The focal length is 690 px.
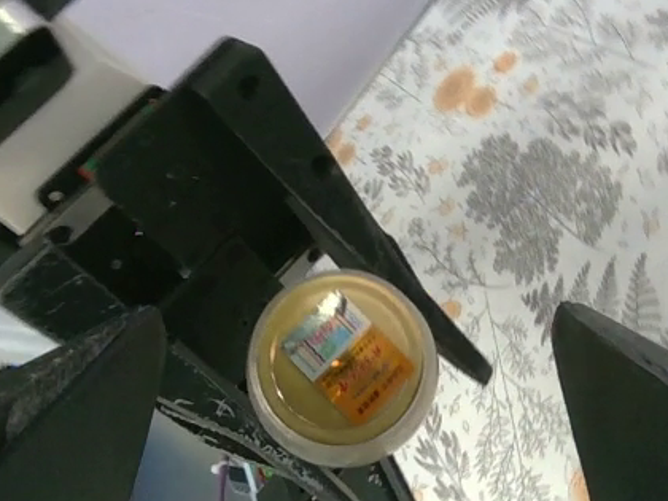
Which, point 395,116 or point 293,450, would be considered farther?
point 395,116

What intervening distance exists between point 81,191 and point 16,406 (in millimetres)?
123

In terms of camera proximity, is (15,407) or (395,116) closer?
(15,407)

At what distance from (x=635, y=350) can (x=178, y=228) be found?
14.5 centimetres

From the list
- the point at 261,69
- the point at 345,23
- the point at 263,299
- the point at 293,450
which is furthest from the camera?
the point at 345,23

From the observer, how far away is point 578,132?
489 mm

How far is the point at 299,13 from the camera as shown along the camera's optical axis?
29.40 inches

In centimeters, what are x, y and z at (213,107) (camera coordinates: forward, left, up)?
(20.0, 3.5, 4.2)

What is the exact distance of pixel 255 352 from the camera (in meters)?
0.157

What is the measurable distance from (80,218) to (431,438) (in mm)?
347

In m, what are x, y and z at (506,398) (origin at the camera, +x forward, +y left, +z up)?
(0.451, -0.113, -0.097)

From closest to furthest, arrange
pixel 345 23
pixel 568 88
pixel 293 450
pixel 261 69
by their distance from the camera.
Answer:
pixel 293 450
pixel 261 69
pixel 568 88
pixel 345 23

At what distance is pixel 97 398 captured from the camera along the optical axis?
115 millimetres

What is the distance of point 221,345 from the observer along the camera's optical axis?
24.3 cm

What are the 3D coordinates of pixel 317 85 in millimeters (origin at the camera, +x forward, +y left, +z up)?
(803, 20, 194)

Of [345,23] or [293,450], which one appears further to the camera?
[345,23]

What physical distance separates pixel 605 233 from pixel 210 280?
304 mm

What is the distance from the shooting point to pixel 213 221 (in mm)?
222

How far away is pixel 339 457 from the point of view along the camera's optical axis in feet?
0.506

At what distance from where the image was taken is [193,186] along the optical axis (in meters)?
0.213

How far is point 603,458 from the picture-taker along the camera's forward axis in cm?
11.8

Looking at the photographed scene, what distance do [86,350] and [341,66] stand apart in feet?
2.366

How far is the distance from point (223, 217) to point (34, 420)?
13.3cm
